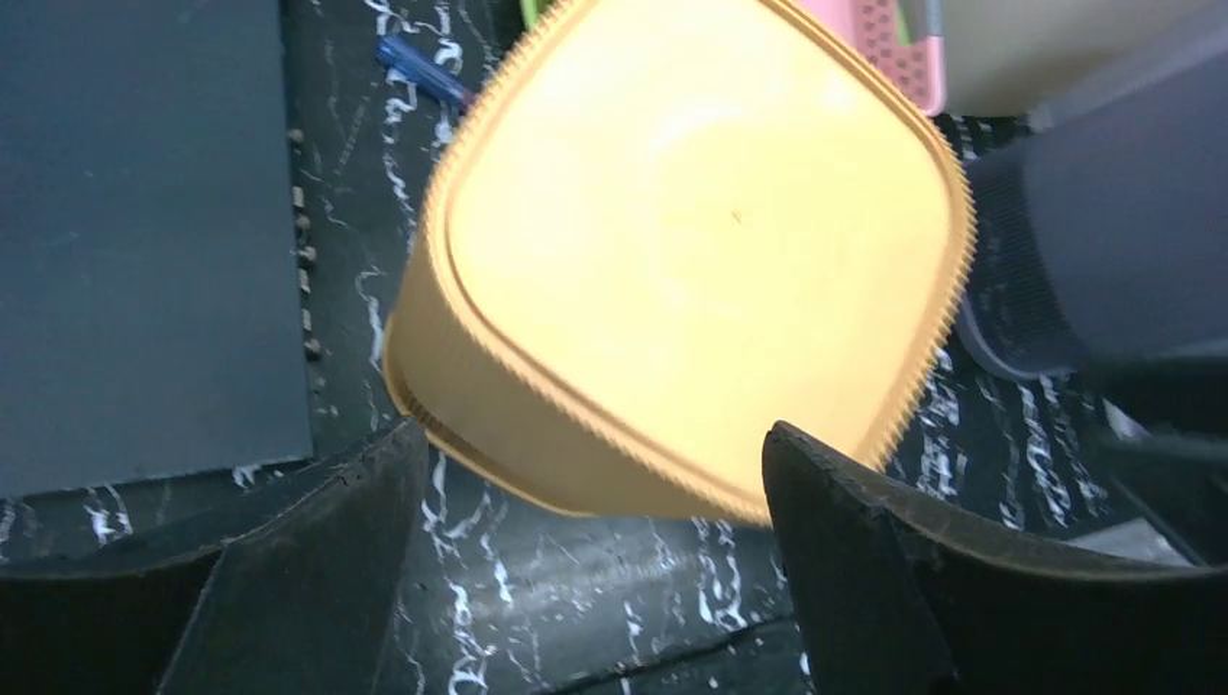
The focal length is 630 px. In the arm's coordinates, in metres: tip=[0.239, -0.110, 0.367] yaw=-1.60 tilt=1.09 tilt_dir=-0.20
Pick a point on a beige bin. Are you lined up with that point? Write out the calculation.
Beige bin: at (688, 264)
Spot straight below the gripper: (455, 455)
Offset right in the picture ≈ 0.054 m
Offset up in the picture ≈ 0.065 m
Picture right, in the arm's axes = (cos(yaw), sin(yaw)) = (cos(-1.60), sin(-1.60)) = (-0.029, -1.000)
Picture up, in the arm's axes = (-sin(yaw), cos(yaw)) = (1.000, -0.029)
Move = offset right × picture right + offset up × picture up = 0.054 × (-0.029, -1.000) + 0.065 × (1.000, -0.029) = (0.063, -0.056) m
Target = tip + move = (0.239, -0.110) + (0.063, -0.056) = (0.302, -0.166) m
Distance to move = √(0.063² + (-0.056)²) = 0.084 m
Lined up (within 0.02 m)? 0.084 ≥ 0.02, so no
